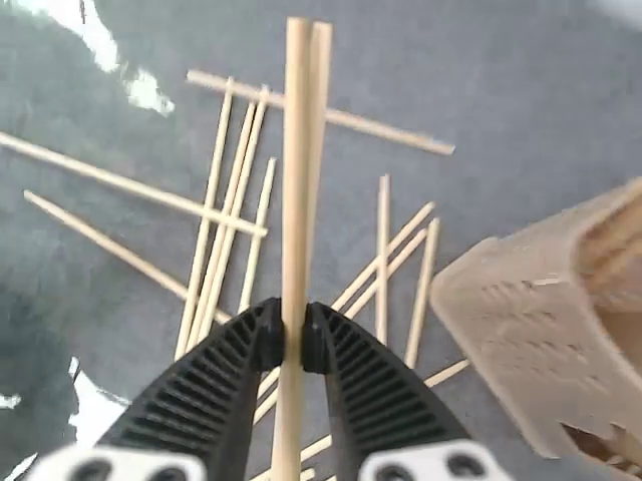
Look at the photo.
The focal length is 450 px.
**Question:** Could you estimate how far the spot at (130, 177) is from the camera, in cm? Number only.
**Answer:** 30.9

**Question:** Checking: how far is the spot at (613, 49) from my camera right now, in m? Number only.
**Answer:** 0.355

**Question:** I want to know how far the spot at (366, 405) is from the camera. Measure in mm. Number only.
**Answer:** 93

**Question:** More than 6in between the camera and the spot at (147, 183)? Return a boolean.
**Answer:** True

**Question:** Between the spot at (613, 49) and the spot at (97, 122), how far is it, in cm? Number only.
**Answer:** 39.1

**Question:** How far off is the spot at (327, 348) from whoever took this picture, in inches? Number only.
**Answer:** 4.4

